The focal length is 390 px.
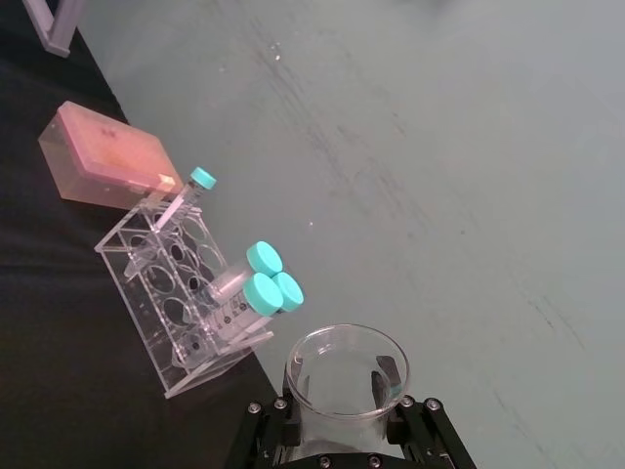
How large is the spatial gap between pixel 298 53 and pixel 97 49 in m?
0.60

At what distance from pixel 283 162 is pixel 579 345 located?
57.2 centimetres

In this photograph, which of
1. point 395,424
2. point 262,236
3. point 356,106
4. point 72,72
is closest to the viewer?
point 395,424

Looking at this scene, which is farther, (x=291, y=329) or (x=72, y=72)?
(x=291, y=329)

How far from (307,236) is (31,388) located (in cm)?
51.7

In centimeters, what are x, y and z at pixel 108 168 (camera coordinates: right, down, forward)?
(-19.3, -6.3, 36.3)

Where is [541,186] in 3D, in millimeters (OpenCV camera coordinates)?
(347, -74, 576)

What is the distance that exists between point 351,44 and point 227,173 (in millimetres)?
351

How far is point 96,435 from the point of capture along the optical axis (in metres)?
0.27

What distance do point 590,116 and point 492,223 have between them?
201 millimetres

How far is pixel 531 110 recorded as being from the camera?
58.5 centimetres

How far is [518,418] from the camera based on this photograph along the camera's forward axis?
57.5 centimetres

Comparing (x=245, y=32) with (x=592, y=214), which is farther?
(x=245, y=32)

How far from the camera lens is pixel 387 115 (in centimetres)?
67.7

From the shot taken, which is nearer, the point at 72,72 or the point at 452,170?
the point at 72,72

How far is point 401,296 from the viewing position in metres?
0.65

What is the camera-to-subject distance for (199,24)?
0.86m

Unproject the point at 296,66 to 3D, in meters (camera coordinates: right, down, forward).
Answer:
(-0.030, -0.331, 0.755)

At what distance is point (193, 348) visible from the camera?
0.33m

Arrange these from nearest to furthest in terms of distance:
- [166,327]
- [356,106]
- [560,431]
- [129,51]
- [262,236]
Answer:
[166,327]
[560,431]
[356,106]
[262,236]
[129,51]

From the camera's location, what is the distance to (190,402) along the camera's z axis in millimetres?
337

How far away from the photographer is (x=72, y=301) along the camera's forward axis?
1.014 ft

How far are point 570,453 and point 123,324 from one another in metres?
0.62
